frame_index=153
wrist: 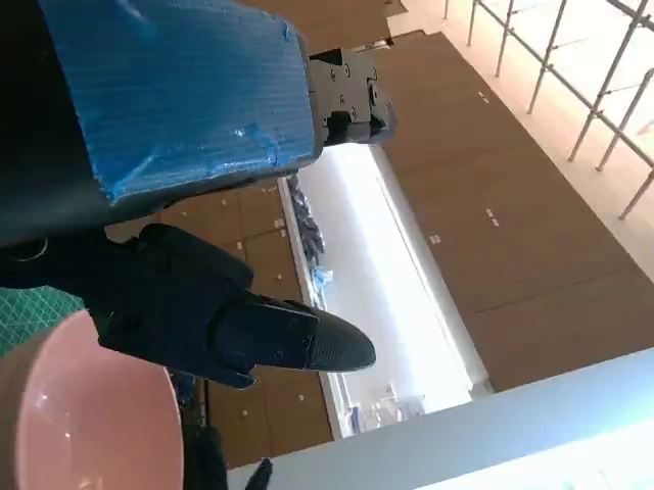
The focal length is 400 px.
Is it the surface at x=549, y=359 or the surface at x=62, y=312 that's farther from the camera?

the surface at x=549, y=359

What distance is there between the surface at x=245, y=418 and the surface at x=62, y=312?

1.70 meters

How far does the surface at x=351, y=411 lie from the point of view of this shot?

2.07 meters

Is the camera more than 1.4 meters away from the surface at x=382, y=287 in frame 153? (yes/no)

yes

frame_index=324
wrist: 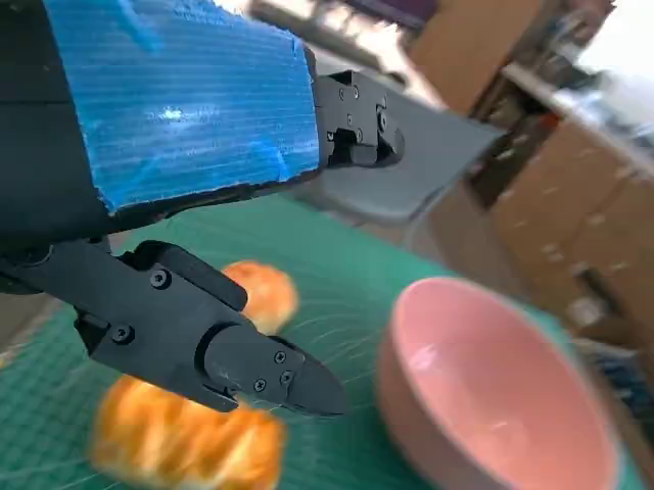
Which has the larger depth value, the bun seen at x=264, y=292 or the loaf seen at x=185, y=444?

the bun

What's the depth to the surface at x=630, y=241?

1.94 meters

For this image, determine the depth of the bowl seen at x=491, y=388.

0.39 meters

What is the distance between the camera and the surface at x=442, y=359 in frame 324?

0.40 meters

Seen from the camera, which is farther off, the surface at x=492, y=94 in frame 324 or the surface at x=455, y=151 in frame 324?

the surface at x=492, y=94 in frame 324

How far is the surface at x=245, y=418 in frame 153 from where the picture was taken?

1.93 meters

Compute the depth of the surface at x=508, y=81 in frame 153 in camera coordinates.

3.20 meters

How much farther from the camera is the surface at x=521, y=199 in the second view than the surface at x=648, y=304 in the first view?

0.83 meters

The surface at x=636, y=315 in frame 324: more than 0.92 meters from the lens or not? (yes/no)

yes

